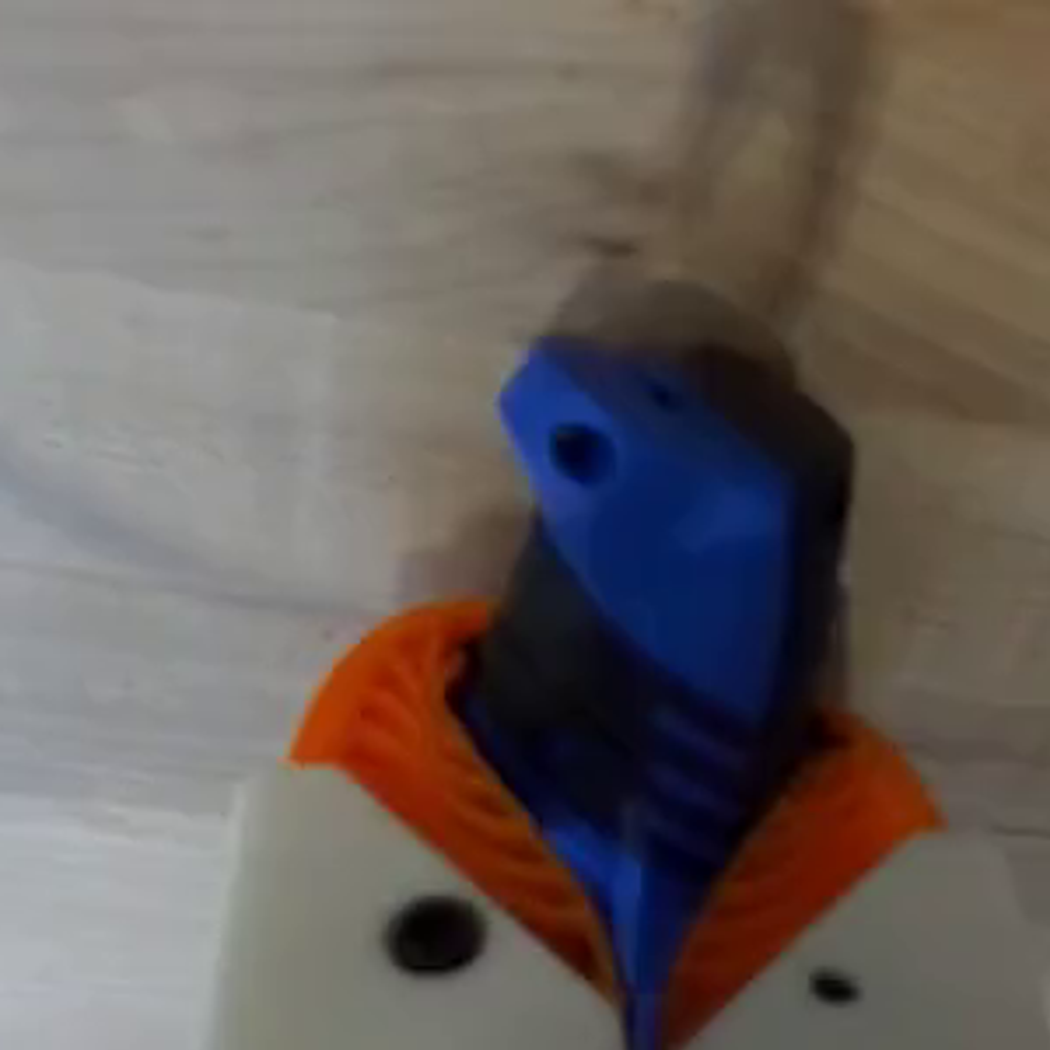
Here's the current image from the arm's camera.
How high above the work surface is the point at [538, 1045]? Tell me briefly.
It's 0.095 m up.

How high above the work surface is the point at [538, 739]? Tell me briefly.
Its height is 0.043 m.

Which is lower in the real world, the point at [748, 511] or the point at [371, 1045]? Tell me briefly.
The point at [748, 511] is lower.

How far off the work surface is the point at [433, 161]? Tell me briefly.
Its height is 0.000 m.

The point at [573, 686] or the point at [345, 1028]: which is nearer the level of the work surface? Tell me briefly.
It's the point at [573, 686].

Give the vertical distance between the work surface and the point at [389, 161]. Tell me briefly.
It's 0.000 m up.

